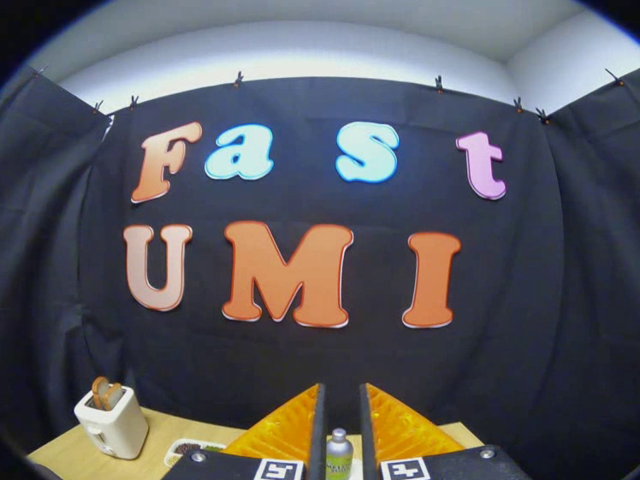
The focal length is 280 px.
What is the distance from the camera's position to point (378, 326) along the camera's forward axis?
737mm

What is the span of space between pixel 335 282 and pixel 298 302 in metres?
0.122

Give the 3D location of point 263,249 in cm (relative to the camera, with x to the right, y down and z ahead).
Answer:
(-16.0, 2.8, 77.6)

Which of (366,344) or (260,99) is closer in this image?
(366,344)

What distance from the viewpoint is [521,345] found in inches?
26.46

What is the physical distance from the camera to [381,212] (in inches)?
30.59

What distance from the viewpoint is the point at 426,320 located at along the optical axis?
2.404ft

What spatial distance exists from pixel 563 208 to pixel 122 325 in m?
1.664

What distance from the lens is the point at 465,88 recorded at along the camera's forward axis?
0.904 m

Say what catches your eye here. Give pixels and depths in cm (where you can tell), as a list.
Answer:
- toaster [111,421]
- small bottle [339,455]: 37.9 cm
- counter [88,476]

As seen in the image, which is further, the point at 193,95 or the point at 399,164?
the point at 193,95

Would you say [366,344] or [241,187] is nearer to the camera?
[366,344]

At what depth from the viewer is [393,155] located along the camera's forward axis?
2.633ft

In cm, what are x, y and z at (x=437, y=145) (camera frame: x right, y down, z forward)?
(36.7, -36.0, 80.4)

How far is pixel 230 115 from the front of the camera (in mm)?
852

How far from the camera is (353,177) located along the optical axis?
795mm

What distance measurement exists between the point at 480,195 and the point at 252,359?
35.71 inches

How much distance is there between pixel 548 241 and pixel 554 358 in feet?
1.539
